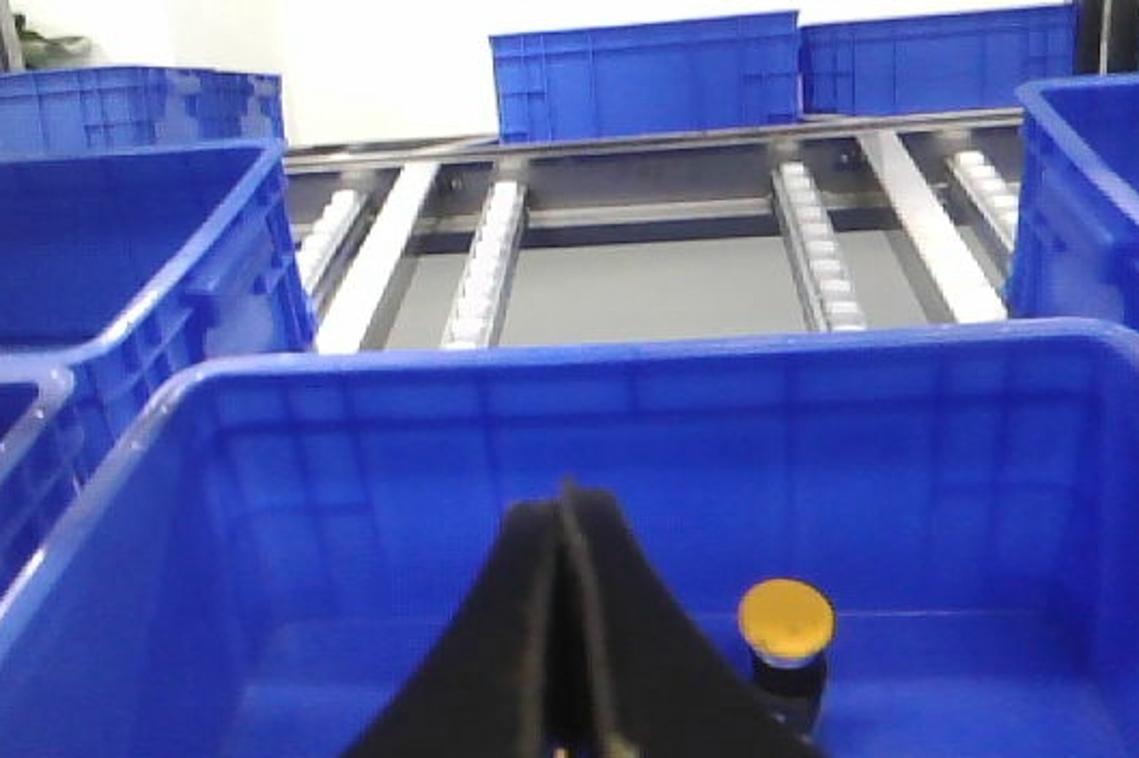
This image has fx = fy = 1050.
To grasp the yellow button, what opening width is needed? A rough figure will do. -> approximately 0.04m
Find the distance between the blue box seen at (113,106) and the camera. A rough figure will do. -> approximately 1.52m
In terms of depth, which comes first from the camera: the yellow button or the blue crate seen at (698,74)? -> the yellow button
